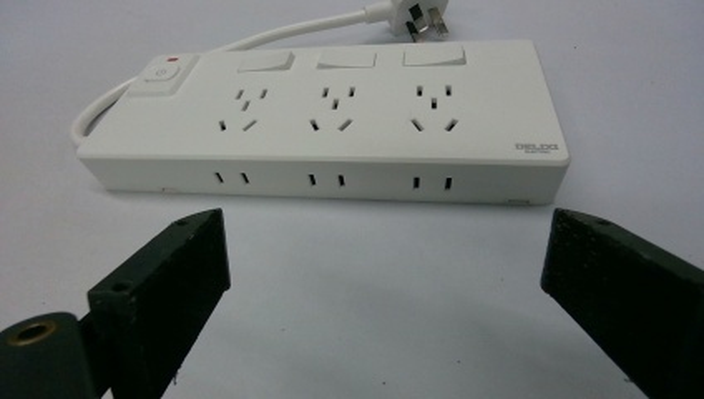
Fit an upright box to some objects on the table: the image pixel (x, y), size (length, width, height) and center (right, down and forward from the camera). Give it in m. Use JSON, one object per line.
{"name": "white power strip", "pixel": [472, 122], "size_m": [0.206, 0.083, 0.027], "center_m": [-0.017, -0.040, 0.177]}

